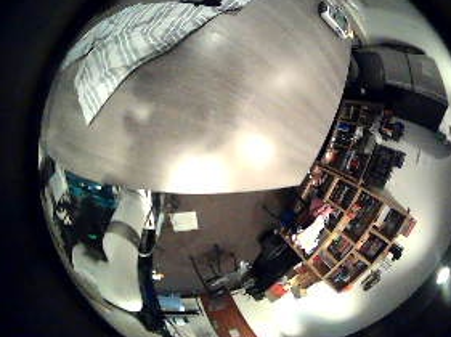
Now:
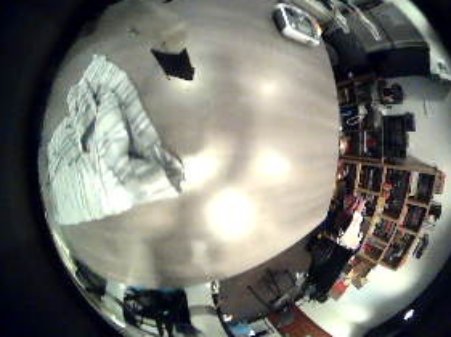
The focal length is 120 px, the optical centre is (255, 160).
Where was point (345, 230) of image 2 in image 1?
[305, 229]
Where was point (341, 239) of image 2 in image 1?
[297, 237]
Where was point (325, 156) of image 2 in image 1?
[319, 116]
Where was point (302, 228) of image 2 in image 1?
[276, 176]
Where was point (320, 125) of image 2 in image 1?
[324, 87]
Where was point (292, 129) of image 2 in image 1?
[302, 69]
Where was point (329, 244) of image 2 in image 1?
[282, 243]
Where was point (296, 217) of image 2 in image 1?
[275, 154]
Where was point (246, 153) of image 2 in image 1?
[259, 55]
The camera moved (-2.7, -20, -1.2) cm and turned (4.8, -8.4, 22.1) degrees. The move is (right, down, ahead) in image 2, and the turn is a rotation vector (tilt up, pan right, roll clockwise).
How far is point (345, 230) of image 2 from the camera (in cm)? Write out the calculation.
Match in image 1: (305, 229)
Lens distortion: too large to triangulate
Estimated depth ≈ 95.5 cm
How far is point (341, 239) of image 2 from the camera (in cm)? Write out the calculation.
Match in image 1: (297, 237)
Lens distortion: too large to triangulate
Estimated depth ≈ 91.4 cm
